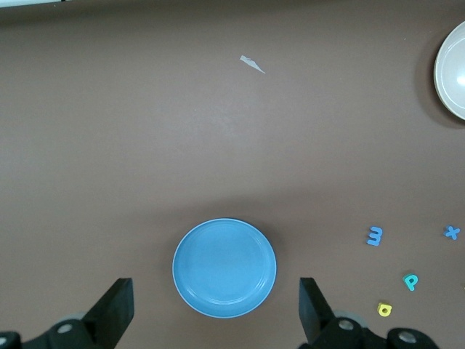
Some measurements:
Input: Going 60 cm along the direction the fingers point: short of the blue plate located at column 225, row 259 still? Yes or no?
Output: No.
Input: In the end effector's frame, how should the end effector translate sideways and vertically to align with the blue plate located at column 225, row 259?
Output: Left 0.8 cm, down 13.3 cm.
